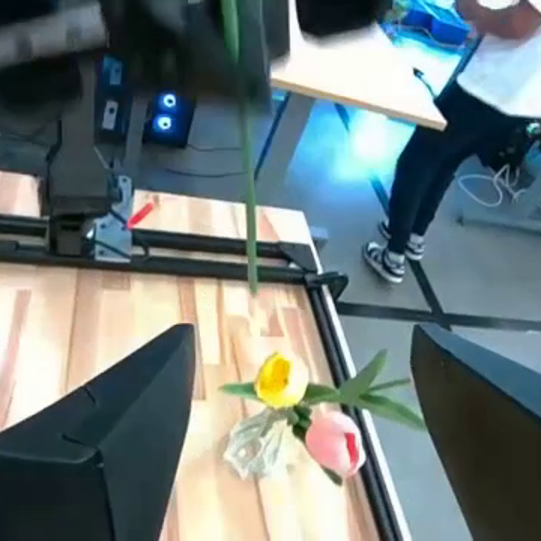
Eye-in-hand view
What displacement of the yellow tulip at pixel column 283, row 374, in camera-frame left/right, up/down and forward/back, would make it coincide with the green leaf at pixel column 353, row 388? right: 6.2 cm, down: 3.6 cm, forward: 10.8 cm
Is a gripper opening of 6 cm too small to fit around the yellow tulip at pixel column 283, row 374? no
